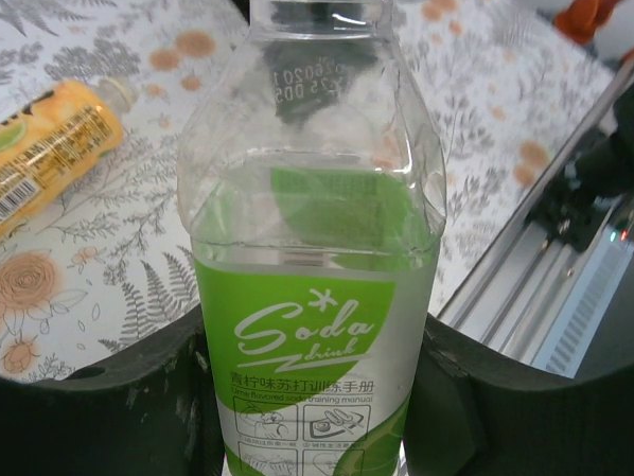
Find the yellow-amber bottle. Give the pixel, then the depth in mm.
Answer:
[38, 158], 289 mm

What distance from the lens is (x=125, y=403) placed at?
59 millimetres

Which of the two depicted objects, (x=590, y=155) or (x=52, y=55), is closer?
(x=52, y=55)

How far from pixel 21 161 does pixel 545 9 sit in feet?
2.557

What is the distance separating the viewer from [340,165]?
0.074m

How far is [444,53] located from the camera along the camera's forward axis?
541 millimetres

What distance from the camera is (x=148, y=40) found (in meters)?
0.429

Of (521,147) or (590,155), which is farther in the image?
(521,147)

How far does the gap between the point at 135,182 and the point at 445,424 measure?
345 mm

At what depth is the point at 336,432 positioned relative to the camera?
0.096 m

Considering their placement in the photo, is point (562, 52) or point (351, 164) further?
point (562, 52)

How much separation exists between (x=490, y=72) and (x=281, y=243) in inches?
22.47

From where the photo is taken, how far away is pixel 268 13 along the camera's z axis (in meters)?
0.080

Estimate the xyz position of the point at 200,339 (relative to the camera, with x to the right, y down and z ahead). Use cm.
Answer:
(-2.7, 2.4, 9.7)

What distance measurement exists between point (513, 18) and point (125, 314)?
2.151ft

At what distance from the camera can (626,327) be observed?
42.7cm

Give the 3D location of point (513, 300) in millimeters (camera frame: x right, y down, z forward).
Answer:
(192, 61, 406)

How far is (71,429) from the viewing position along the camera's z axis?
48 millimetres
